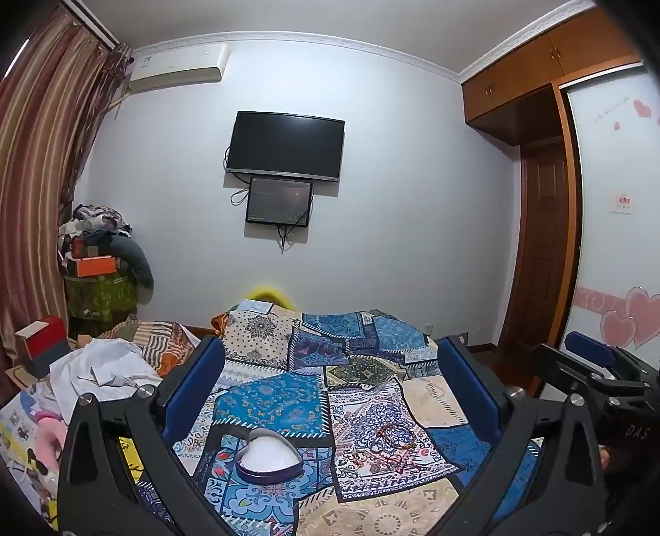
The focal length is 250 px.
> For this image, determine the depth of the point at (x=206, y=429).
approximately 0.35 m
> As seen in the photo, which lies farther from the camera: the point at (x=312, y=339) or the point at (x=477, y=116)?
the point at (x=477, y=116)
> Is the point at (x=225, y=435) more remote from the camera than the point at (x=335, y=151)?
no
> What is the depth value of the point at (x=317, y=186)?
approximately 1.63 m
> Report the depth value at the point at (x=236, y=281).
approximately 1.62 m
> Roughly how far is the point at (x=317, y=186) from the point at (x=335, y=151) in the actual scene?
approximately 0.27 m
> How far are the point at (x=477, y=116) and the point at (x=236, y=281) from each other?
approximately 2.28 m
